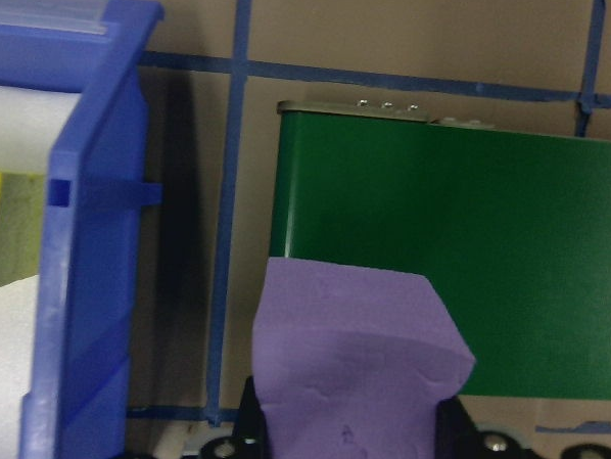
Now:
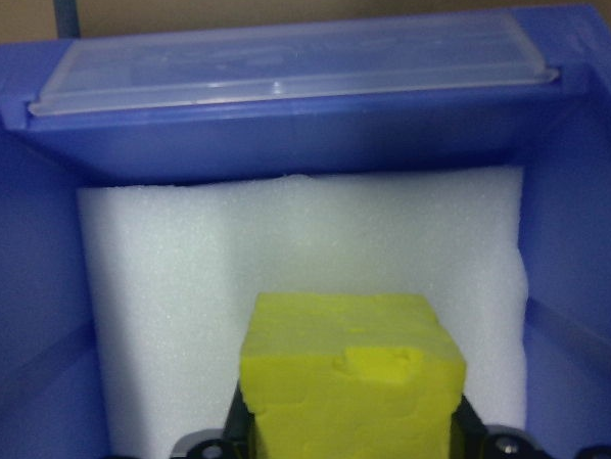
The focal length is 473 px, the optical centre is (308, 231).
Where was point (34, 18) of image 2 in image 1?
out of view
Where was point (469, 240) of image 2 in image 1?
hidden
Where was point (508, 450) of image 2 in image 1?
on the gripper
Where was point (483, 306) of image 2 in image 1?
hidden
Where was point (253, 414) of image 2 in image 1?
on the gripper
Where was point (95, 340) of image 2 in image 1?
out of view
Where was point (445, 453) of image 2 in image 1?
on the gripper
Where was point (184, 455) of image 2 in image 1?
on the gripper
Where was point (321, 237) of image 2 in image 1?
out of view
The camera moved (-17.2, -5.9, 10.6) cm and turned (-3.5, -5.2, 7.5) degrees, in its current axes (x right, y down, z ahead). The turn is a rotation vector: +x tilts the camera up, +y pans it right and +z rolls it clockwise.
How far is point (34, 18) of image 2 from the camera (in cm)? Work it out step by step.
In image 1: out of view, so can't triangulate
Depth by eye ≈ 20.4 cm
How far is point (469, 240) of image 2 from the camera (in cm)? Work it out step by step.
In image 1: hidden, so can't triangulate
Depth by eye ≈ 18.2 cm
